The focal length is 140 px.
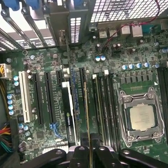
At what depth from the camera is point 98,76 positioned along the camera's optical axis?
24.7cm

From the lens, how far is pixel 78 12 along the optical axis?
0.479 feet

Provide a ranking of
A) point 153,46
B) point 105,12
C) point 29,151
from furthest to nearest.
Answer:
point 153,46 > point 29,151 > point 105,12

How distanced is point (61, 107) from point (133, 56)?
0.16 metres

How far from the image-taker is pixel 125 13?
20.1 centimetres

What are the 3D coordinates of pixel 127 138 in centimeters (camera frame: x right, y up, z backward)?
(7.8, -9.8, -24.8)

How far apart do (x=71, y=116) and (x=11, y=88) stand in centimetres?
13.2

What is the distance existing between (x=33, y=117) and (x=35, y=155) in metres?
0.07

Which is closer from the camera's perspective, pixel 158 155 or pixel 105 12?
pixel 105 12

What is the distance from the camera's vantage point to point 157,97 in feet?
0.85

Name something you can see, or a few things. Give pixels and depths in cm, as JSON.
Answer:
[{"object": "CPU socket", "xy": [142, 117], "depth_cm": 24.8}]

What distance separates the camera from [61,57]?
0.817 feet

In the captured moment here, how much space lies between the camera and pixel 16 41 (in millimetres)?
204

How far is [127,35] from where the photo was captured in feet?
0.79

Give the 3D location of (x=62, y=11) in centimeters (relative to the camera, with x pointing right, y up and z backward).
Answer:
(-2.2, 7.5, -14.1)

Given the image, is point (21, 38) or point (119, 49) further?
point (119, 49)

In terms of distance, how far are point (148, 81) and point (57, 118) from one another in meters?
0.18

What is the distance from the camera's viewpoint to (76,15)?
0.493 feet
